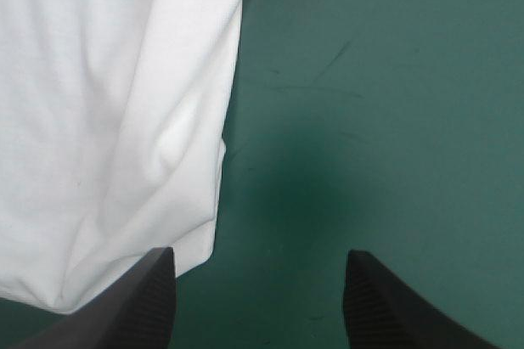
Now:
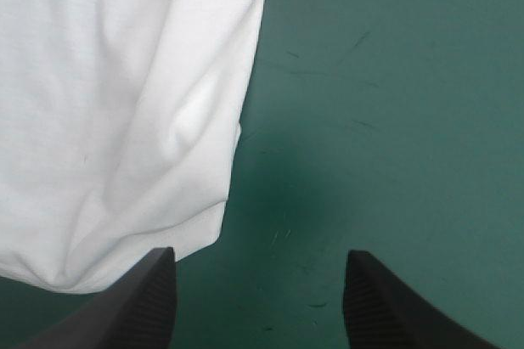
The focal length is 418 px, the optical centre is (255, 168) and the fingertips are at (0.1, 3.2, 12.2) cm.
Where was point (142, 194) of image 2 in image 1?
[130, 218]
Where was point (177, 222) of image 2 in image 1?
[167, 242]
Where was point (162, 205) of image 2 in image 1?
[152, 227]
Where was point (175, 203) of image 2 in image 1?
[163, 224]
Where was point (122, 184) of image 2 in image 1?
[112, 209]
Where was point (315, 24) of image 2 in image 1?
[294, 39]
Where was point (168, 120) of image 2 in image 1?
[150, 145]
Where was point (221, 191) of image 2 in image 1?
[208, 210]
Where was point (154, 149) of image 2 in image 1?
[138, 173]
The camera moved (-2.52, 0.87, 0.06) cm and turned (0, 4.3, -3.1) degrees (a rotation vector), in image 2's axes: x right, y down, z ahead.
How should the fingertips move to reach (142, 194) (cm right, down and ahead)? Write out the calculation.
Same point in image 1: (130, 218)
Lens distortion: small
Corrected for the turn = (130, 218) rotated by (0, -4.3, 3.1) degrees = (92, 211)
Disparity in x = 92 − 142 = -50 px
Pixels from centre = 92 − 255 = -163 px
Depth = (focal length × move right − pixels from centre × move ahead) / disparity = (418 × (-2.52) − (-163) × 0.06) / (-50) = (-1053.36 − (-9.78)) / (-50) = -1043.58 / (-50) = 20.9 cm
Right of the camera = (x − centre x) × depth / focal length = (142 − 255) × 20.9 / 418 = -5.6 cm
Down from the camera = (y − centre y) × depth / focal length = (194 − 168) × 20.9 / 418 = 1.3 cm
Offset = (right, down, depth) − fingertips = (-5.6, 1.3, 20.9) − (0.1, 3.2, 12.2) = (-5.7, -1.9, 8.7) cm
Would the fingertips close on that exact spot? no
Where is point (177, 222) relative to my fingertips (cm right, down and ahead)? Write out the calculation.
Same point in image 1: (167, 242)
Lens distortion: small
Corrected for the turn = (167, 242) rotated by (0, -4.3, 3.1) degrees = (130, 238)
Disparity in x = 130 − 177 = -47 px
Pixels from centre = 130 − 255 = -125 px
Depth = (focal length × move right − pixels from centre × move ahead) / disparity = (418 × (-2.52) − (-125) × 0.06) / (-47) = (-1053.36 − (-7.5)) / (-47) = -1045.86 / (-47) = 22.3 cm
Right of the camera = (x − centre x) × depth / focal length = (177 − 255) × 22.3 / 418 = -4.2 cm
Down from the camera = (y − centre y) × depth / focal length = (222 − 168) × 22.3 / 418 = 2.9 cm
Offset = (right, down, depth) − fingertips = (-4.2, 2.9, 22.3) − (0.1, 3.2, 12.2) = (-4.3, -0.3, 10.1) cm
Would the fingertips close on that exact spot? no
